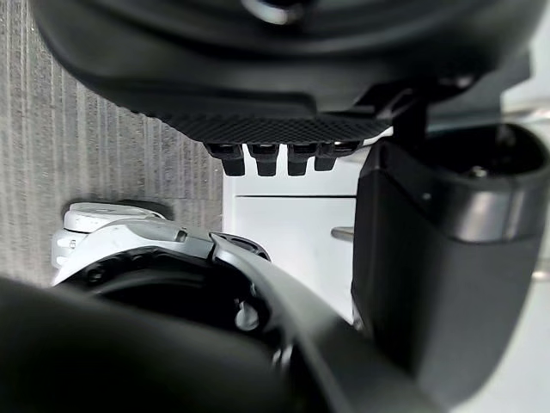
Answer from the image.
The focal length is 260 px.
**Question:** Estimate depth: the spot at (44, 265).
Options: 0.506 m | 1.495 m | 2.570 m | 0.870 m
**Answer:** 0.506 m

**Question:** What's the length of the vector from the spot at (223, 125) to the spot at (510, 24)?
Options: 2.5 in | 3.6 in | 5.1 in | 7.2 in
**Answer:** 2.5 in

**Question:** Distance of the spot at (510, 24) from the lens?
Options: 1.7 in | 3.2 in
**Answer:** 1.7 in

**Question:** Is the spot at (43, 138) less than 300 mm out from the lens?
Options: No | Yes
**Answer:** No

